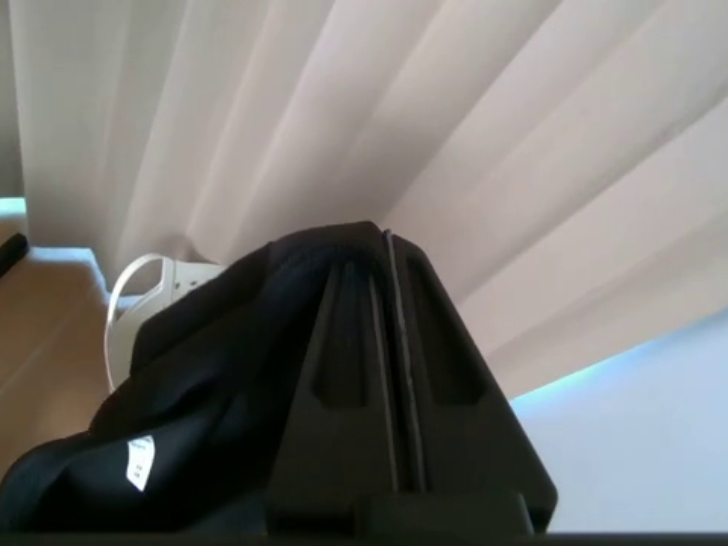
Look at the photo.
camera-to-spot at (692, 84) distance = 19 inches
distant one of the spot at (442, 232), the spot at (273, 70) = the spot at (442, 232)
the spot at (355, 213) z distance from camera = 29 inches
the spot at (672, 184)-the spot at (695, 53) closer to camera = the spot at (695, 53)
